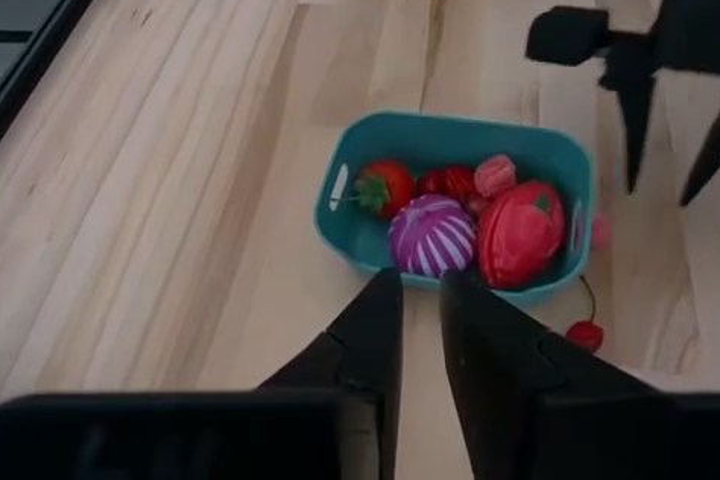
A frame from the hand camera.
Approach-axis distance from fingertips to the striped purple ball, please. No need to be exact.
Approx. 18 cm
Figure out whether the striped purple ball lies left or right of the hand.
Right
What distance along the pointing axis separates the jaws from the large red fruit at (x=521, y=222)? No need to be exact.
Approx. 17 cm
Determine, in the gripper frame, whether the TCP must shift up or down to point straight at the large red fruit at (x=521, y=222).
Down
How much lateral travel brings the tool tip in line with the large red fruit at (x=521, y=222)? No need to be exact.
Right: 7 cm
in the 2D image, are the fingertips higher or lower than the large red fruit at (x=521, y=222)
Lower
